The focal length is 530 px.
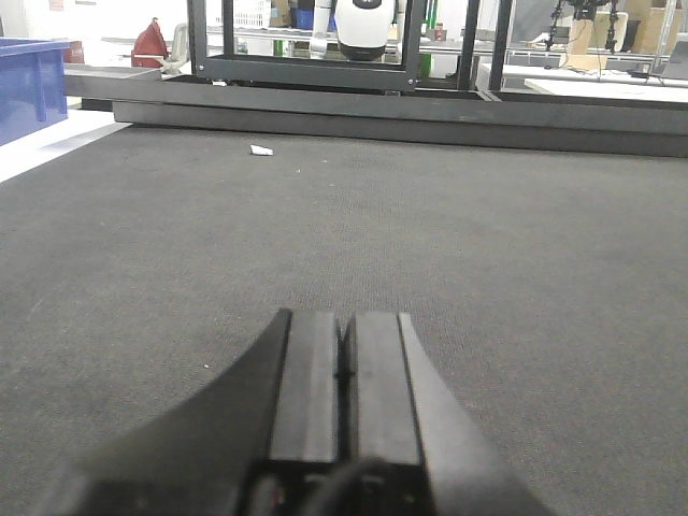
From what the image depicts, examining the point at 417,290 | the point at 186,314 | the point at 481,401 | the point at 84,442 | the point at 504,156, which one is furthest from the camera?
the point at 504,156

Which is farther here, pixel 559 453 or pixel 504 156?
pixel 504 156

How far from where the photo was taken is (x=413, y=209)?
63.4 centimetres

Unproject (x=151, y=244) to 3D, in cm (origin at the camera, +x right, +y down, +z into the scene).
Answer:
(-17.0, 0.9, 50.6)

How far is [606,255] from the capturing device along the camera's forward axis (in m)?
0.540

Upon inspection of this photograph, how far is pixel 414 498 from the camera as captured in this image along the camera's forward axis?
0.231 feet

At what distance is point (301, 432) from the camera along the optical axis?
0.078 metres

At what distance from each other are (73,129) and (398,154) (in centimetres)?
56.1

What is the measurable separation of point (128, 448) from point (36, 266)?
44.5cm

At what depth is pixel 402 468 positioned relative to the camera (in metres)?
0.073

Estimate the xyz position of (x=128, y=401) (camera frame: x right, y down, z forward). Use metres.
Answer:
(-0.115, 0.095, 0.306)

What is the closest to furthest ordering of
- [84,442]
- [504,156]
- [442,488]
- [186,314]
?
[442,488] → [84,442] → [186,314] → [504,156]

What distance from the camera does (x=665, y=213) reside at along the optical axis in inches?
26.13

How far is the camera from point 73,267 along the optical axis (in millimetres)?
456

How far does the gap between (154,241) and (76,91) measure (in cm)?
59.6

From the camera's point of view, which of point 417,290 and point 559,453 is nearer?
point 559,453

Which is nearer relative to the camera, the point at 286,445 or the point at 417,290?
the point at 286,445

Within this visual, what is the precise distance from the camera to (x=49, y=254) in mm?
480

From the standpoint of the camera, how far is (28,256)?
47.3 centimetres

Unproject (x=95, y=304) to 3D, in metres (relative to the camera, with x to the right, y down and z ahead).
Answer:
(-0.176, 0.052, 0.402)

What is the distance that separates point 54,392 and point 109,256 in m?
0.188

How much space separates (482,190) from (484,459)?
67.1 cm

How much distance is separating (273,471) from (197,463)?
1.2 cm
